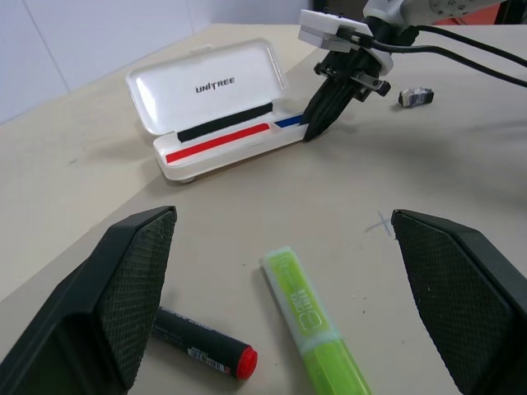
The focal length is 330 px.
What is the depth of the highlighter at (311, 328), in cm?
18.5
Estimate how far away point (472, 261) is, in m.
0.067
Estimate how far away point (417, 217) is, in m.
0.090
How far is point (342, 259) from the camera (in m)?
0.225
